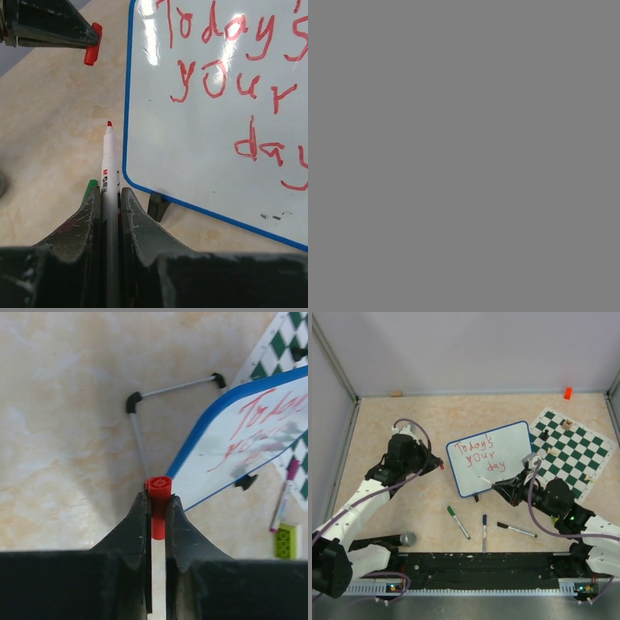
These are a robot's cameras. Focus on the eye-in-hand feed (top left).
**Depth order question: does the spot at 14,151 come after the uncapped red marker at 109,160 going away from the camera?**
Yes

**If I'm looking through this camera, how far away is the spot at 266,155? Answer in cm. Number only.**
24.4

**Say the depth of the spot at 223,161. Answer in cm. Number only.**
26.4

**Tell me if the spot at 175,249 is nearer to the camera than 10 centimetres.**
Yes

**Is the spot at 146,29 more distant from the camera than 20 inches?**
No

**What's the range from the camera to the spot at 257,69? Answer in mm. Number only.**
229

